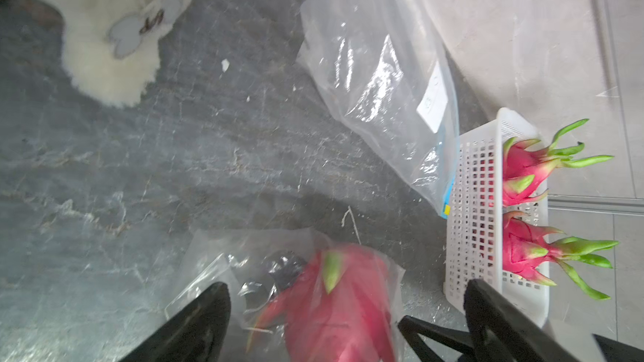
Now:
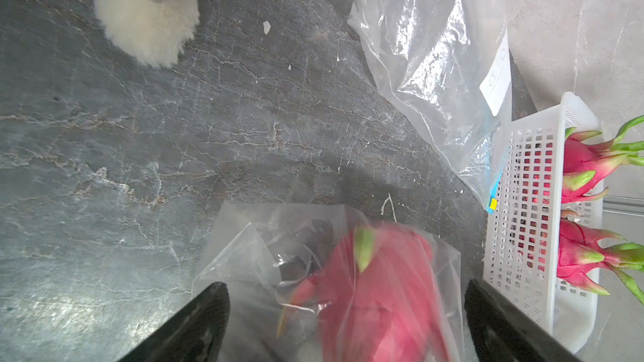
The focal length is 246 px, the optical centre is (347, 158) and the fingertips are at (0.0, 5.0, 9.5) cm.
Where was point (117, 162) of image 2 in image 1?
[83, 194]
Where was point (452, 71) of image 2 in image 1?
[390, 99]
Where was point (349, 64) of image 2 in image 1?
[305, 92]
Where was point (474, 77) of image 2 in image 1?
[410, 102]
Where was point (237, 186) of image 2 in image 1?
[200, 209]
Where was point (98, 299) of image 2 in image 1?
[64, 323]
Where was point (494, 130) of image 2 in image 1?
[437, 145]
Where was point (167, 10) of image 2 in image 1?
[129, 62]
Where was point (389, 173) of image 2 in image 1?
[348, 188]
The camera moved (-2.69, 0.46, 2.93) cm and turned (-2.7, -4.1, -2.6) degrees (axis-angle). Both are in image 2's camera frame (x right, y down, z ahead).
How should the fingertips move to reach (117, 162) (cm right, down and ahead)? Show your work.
Same point in image 1: (83, 194)
Lens distortion: small
With the camera's turn undone = (83, 194) rotated by (2.7, 4.1, 2.6) degrees = (118, 169)
Disparity in y = 169 - 162 = 7 px, too small to triangulate
Estimated depth ≈ 15.4 cm
Right of the camera = (x - centre x) · depth / focal length = (117 - 347) · 15.4 / 246 = -14.4 cm
Down from the camera = (y - centre y) · depth / focal length = (162 - 158) · 15.4 / 246 = 0.3 cm
From the fingertips = (right, down, depth) - fingertips = (-14.4, 0.3, 15.4) - (0.0, 5.0, 9.5) = (-14.4, -4.7, 5.9) cm
Between the fingers? no
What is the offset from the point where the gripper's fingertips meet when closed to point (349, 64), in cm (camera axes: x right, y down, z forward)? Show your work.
Same point in image 1: (305, 92)
Lens distortion: small
With the camera's turn undone = (305, 92) rotated by (2.7, 4.1, 2.6) degrees = (326, 79)
Disparity in x = 326 - 349 = -23 px
Pixels from centre = 326 - 347 = -21 px
Depth = (focal length · move right - pixels from centre · move ahead) / disparity = (246 · (-2.69) - (-21) · 2.93) / (-23) = (-661.74 - (-61.53)) / (-23) = -600.21 / (-23) = 26.1 cm
Right of the camera ≈ 0.2 cm
Down from the camera ≈ -9.3 cm
From the fingertips = (right, down, depth) - fingertips = (0.2, -9.3, 26.1) - (0.0, 5.0, 9.5) = (0.2, -14.3, 16.6) cm
Between the fingers? no
